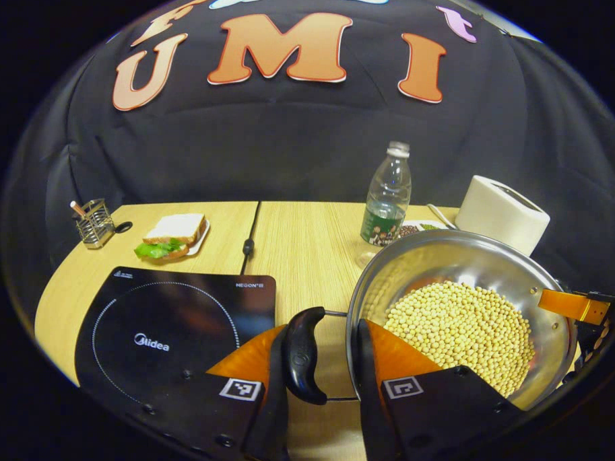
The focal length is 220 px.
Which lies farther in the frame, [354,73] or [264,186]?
[264,186]

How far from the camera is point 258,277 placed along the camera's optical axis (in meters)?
0.25

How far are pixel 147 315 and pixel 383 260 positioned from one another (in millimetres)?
255

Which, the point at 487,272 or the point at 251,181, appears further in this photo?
the point at 251,181

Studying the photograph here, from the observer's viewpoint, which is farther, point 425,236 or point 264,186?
point 264,186

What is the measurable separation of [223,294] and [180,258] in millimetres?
186

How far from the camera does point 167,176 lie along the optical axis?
0.58 metres

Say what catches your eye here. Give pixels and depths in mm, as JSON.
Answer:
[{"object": "pot", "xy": [461, 321], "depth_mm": 160}]

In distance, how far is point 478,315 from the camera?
15.9 centimetres

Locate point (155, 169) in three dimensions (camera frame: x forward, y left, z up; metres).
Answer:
(0.562, 0.513, 0.227)

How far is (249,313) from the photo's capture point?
7.83 inches

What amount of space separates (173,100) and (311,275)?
2.181 ft

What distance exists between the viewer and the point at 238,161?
1.862 feet

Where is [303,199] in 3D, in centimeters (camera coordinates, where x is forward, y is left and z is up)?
(65.8, 1.3, 10.8)

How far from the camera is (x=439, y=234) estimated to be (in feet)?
0.64

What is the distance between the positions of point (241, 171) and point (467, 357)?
0.66 meters

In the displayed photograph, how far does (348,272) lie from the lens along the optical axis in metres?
0.34

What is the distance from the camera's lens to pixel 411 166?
599mm
